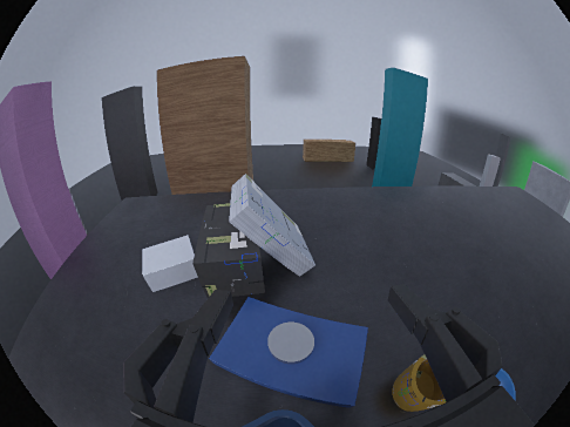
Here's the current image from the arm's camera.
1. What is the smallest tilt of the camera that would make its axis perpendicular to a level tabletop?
59°
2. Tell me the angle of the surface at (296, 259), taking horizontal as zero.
90°
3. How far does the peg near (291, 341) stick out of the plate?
0.3 inches
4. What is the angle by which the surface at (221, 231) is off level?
0°
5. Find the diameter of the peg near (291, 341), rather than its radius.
1.7 inches
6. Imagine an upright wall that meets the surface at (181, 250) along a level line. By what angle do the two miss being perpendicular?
0°
